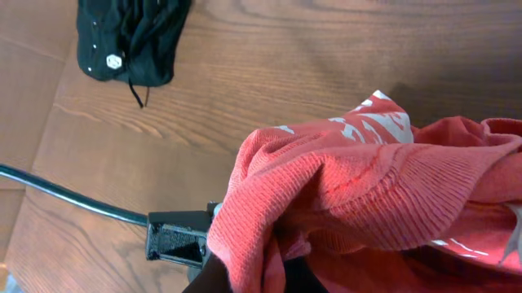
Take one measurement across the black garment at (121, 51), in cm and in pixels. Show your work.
True size ~ 18.4 cm
Edges: (77, 51), (174, 51)
Size in pixels = 174 - 77 = 97 px
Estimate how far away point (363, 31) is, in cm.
31.8
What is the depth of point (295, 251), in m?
0.07
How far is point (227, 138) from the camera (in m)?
0.40
